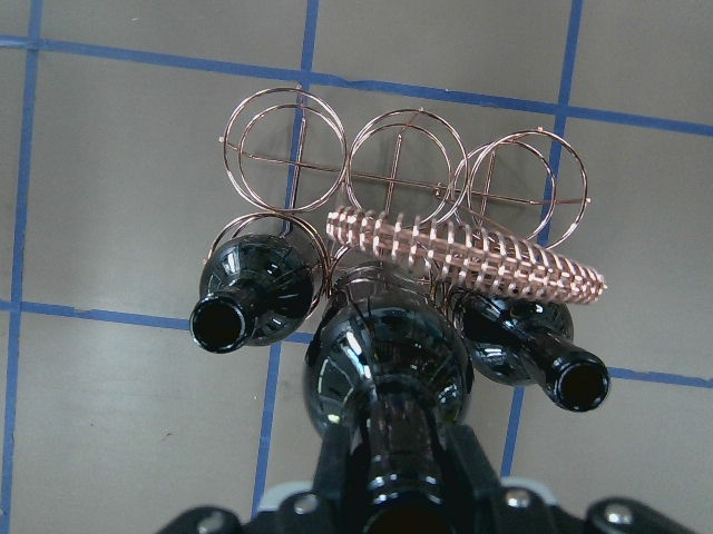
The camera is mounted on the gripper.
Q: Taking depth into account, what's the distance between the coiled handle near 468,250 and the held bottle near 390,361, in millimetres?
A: 58 millimetres
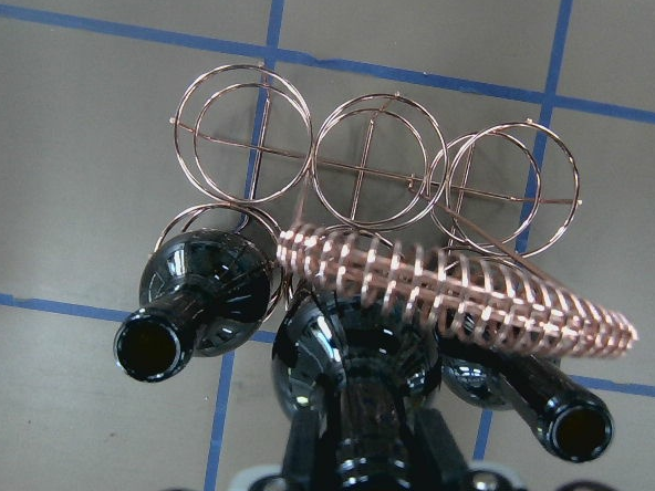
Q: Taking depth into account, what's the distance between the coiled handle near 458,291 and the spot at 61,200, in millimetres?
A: 410 millimetres
